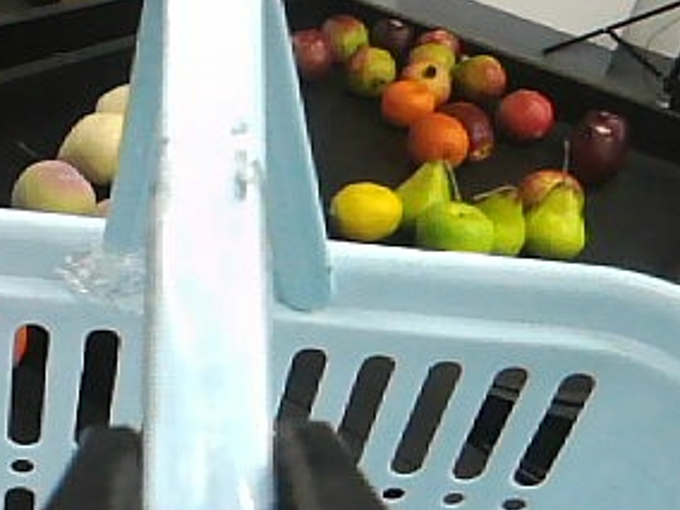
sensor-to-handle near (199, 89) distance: 16.2 cm
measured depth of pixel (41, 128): 128.6 cm
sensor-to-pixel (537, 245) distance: 135.7 cm
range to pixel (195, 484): 10.8 cm
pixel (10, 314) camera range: 27.3 cm
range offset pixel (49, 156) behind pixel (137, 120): 105.3 cm
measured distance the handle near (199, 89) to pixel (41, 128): 117.1 cm
